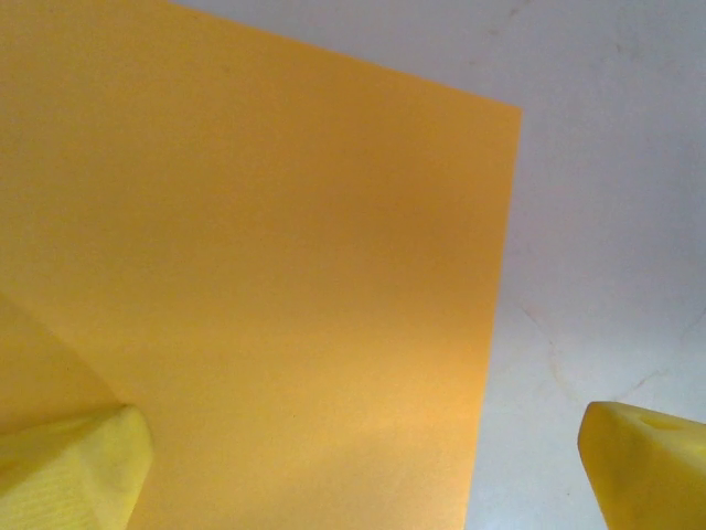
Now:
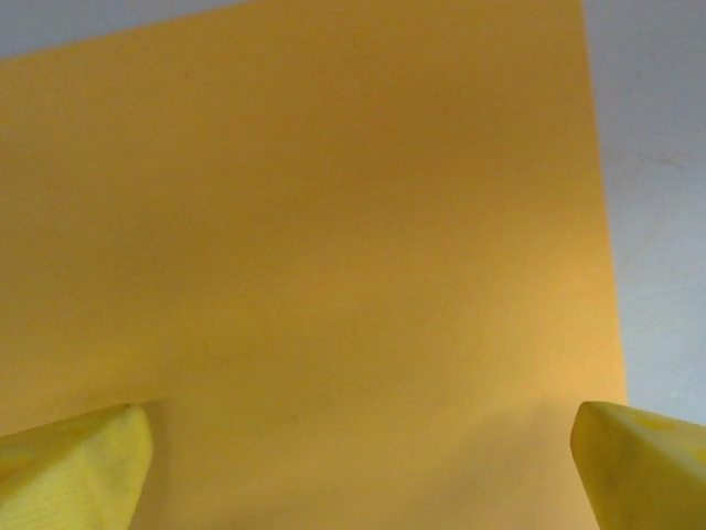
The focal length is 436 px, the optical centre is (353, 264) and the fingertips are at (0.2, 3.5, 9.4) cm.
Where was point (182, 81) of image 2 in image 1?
[220, 73]
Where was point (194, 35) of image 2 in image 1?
[249, 45]
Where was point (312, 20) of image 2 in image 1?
[343, 87]
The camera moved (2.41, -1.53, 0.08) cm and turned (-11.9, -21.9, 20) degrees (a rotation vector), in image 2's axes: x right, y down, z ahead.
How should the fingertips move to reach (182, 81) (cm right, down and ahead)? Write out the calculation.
Same point in image 1: (220, 73)
Lens distortion: small
Without the rotation = (220, 73) rotated by (11.9, 21.9, -20) degrees = (308, 6)
Disparity in x = 308 - 182 = 126 px
Pixels from centre = 308 - 353 = -45 px
Depth = (focal length · move right - pixels from centre · move ahead) / disparity = (436 · 2.41 - (-45) · 0.08) / 126 = (1050.76 - (-3.6)) / 126 = 1054.36 / 126 = 8.4 cm
Right of the camera = (x - centre x) · depth / focal length = (182 - 353) · 8.4 / 436 = -3.3 cm
Down from the camera = (y - centre y) · depth / focal length = (81 - 264) · 8.4 / 436 = -3.5 cm
From the fingertips = (right, down, depth) - fingertips = (-3.3, -3.5, 8.4) - (0.2, 3.5, 9.4) = (-3.5, -7.0, -1.0) cm
Between the fingers? no
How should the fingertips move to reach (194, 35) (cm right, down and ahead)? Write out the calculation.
Same point in image 1: (249, 45)
Lens distortion: small
Without the rotation = (249, 45) rotated by (11.9, 21.9, -20) degrees = (322, -41)
Disparity in x = 322 - 194 = 128 px
Pixels from centre = 322 - 353 = -31 px
Depth = (focal length · move right - pixels from centre · move ahead) / disparity = (436 · 2.41 - (-31) · 0.08) / 128 = (1050.76 - (-2.48)) / 128 = 1053.24 / 128 = 8.2 cm
Right of the camera = (x - centre x) · depth / focal length = (194 - 353) · 8.2 / 436 = -3.0 cm
Down from the camera = (y - centre y) · depth / focal length = (35 - 264) · 8.2 / 436 = -4.3 cm
From the fingertips = (right, down, depth) - fingertips = (-3.0, -4.3, 8.2) - (0.2, 3.5, 9.4) = (-3.2, -7.8, -1.2) cm
Between the fingers? no
